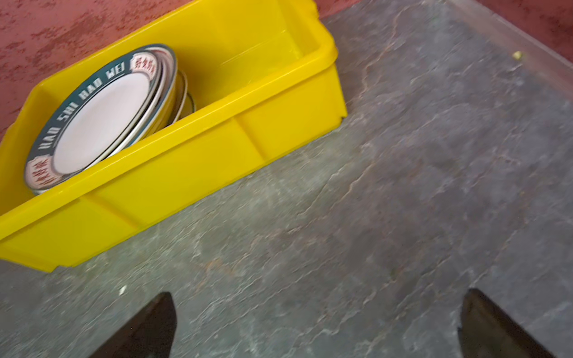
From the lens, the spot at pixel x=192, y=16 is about 40.4 cm away.
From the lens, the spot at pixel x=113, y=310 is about 31.2 cm away.
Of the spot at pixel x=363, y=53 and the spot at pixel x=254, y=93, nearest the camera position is the spot at pixel x=254, y=93.
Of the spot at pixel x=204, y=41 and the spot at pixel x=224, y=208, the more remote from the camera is the spot at pixel x=204, y=41.
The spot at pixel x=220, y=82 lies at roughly 43.7 cm from the camera.
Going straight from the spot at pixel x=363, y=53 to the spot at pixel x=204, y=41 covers 22.6 cm.
